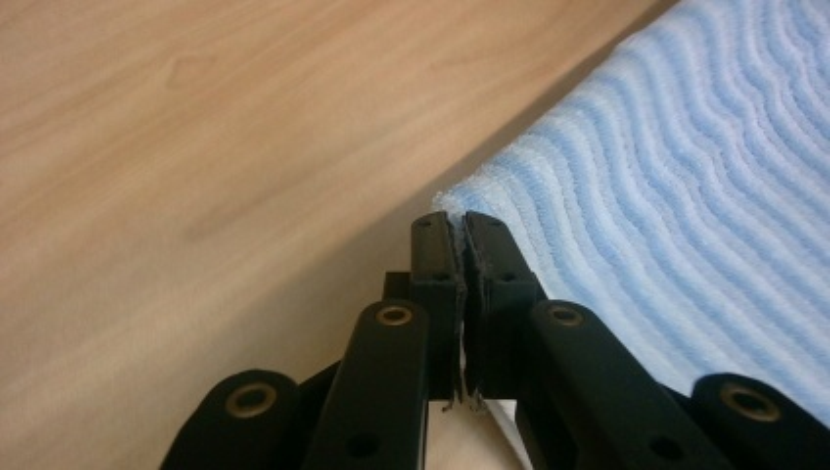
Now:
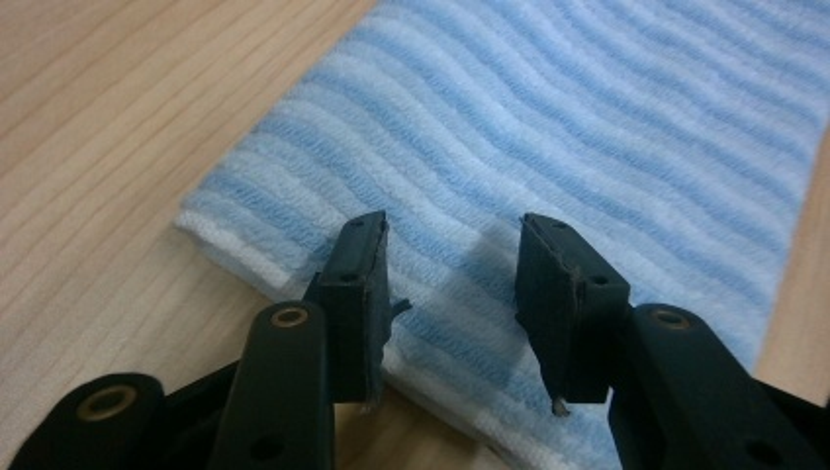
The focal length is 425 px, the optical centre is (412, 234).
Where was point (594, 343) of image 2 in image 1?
on the gripper
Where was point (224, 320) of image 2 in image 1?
out of view
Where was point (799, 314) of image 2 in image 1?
out of view
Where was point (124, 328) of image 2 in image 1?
out of view
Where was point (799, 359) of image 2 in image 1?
out of view
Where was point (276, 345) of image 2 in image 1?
on the gripper
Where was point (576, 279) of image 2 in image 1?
on the gripper
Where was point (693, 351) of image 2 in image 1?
on the gripper
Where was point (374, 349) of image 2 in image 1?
on the gripper
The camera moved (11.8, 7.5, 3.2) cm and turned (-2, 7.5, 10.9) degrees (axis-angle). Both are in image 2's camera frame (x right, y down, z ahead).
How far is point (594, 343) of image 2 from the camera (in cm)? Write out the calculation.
Match in image 1: it moves with the camera, so can't triangulate
Depth: about 7.4 cm
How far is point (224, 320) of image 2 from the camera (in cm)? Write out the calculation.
Match in image 1: out of view, so can't triangulate
Depth: about 10.7 cm
